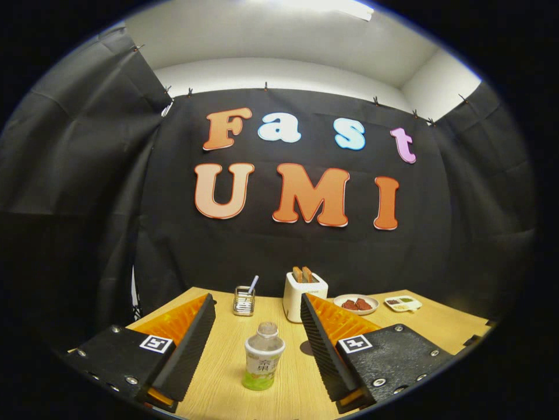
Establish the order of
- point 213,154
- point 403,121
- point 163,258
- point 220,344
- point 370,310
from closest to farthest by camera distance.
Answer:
point 220,344 < point 370,310 < point 163,258 < point 213,154 < point 403,121

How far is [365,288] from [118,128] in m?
1.496

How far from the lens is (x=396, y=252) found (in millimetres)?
854

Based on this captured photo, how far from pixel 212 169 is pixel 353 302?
0.929 meters

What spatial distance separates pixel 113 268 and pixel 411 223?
1.533 metres

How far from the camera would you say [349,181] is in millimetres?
894

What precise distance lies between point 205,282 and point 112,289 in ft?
1.566

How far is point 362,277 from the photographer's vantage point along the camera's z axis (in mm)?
824

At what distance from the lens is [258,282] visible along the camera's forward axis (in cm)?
79.4

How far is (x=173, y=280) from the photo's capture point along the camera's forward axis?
0.776 meters

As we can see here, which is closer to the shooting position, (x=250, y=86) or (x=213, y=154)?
(x=213, y=154)

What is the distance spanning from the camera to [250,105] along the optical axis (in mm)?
983

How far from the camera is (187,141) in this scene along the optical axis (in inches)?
35.63

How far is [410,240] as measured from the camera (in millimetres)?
870

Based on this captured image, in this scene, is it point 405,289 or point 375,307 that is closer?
point 375,307

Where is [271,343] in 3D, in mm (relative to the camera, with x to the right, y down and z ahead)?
(-5, 231, 223)

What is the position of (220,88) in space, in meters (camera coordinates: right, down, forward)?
(-0.402, -1.041, 1.087)
